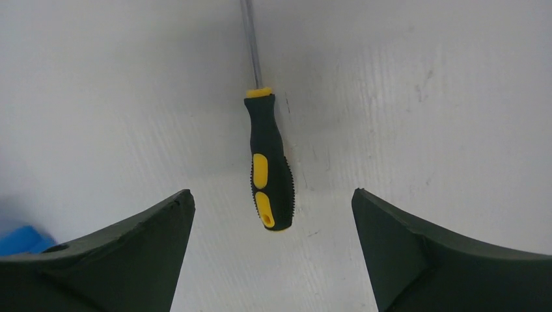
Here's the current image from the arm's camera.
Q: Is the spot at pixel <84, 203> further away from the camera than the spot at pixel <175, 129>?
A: yes
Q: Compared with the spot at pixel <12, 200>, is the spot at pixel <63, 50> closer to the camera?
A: yes
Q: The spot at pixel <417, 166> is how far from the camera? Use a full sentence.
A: Relative to the camera, the spot at pixel <417, 166> sits at a depth of 20.3 centimeters.
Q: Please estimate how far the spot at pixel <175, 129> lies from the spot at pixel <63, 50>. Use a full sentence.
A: Measured in 3D, the distance from the spot at pixel <175, 129> to the spot at pixel <63, 50> is 9.1 centimeters.
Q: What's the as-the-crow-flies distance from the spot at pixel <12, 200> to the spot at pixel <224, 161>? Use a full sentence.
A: The spot at pixel <224, 161> lies at a distance from the spot at pixel <12, 200> of about 19.9 centimeters.
